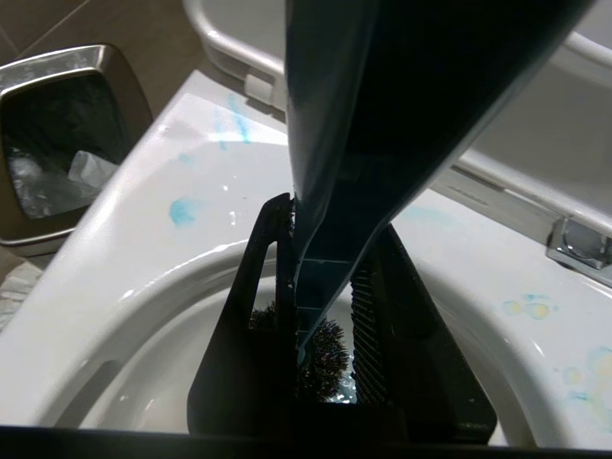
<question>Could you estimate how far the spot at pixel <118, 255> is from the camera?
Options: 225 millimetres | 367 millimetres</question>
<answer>225 millimetres</answer>
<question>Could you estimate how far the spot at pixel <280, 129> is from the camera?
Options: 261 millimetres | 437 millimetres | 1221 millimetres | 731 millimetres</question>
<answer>261 millimetres</answer>
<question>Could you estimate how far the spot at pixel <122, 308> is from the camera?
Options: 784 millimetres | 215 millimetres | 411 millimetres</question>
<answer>215 millimetres</answer>
